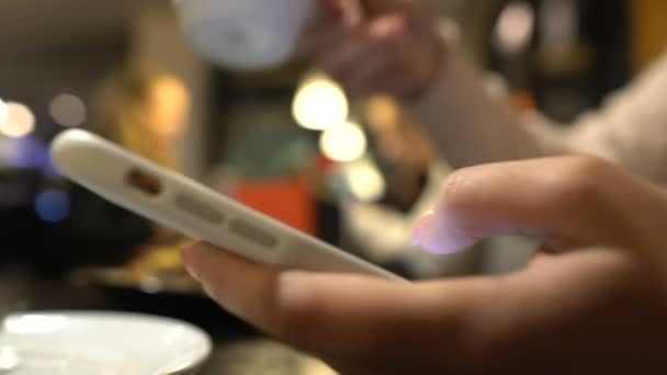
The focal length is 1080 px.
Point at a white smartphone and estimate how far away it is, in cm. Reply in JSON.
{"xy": [193, 208], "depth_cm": 24.8}
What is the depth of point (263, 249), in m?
0.245
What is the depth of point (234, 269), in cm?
24.3
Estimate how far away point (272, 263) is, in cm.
24.3
